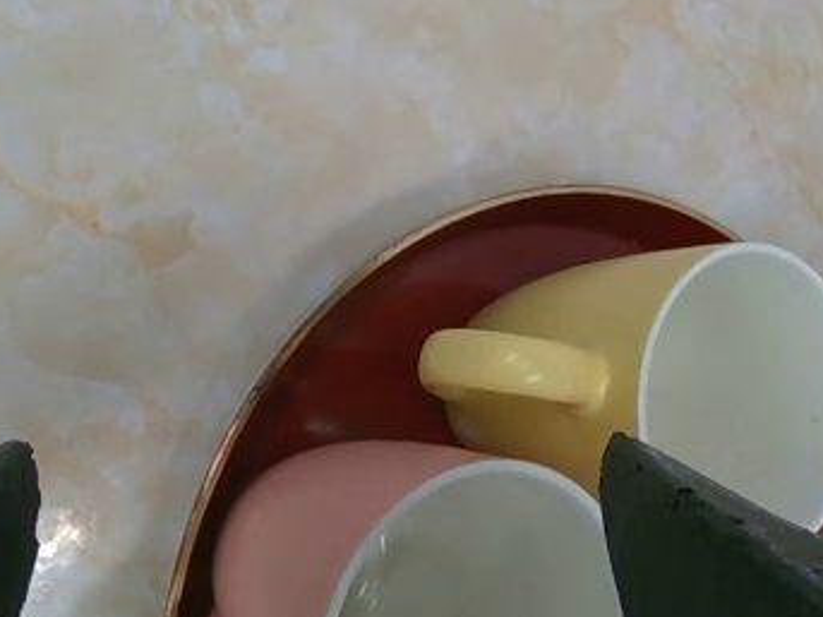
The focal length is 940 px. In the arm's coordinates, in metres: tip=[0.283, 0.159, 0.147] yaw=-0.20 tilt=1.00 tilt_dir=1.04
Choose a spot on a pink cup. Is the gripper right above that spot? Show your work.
Pink cup: pixel (418, 613)
Spot straight below the gripper: (113, 423)
Gap right in the picture ≈ 0.080 m
Gap up in the picture ≈ -0.054 m
Picture right, in the arm's axes = (cos(yaw), sin(yaw)) = (cos(-0.20), sin(-0.20)) = (0.980, -0.199)
Picture up, in the arm's axes = (-sin(yaw), cos(yaw)) = (0.199, 0.980)
Move = gap right * picture right + gap up * picture up = 0.080 * (0.980, -0.199) + (-0.054) * (0.199, 0.980) = (0.068, -0.069) m
Target = tip + move = (0.283, 0.159) + (0.068, -0.069) = (0.351, 0.090) m
Distance to move = sqrt(0.068^2 + (-0.069)^2) = 0.097 m
Lined up (within 0.02 m)? 0.097 >= 0.02, so no
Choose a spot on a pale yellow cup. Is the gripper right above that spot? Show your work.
Pale yellow cup: pixel (711, 351)
Spot straight below the gripper: (113, 423)
Gap right in the picture ≈ 0.153 m
Gap up in the picture ≈ 0.022 m
Picture right, in the arm's axes = (cos(yaw), sin(yaw)) = (cos(-0.20), sin(-0.20)) = (0.980, -0.199)
Picture up, in the arm's axes = (-sin(yaw), cos(yaw)) = (0.199, 0.980)
Move = gap right * picture right + gap up * picture up = 0.153 * (0.980, -0.199) + 0.022 * (0.199, 0.980) = (0.154, -0.009) m
Target = tip + move = (0.283, 0.159) + (0.154, -0.009) = (0.437, 0.150) m
Distance to move = sqrt(0.154^2 + (-0.009)^2) = 0.154 m
Lined up (within 0.02 m)? 0.154 >= 0.02, so no
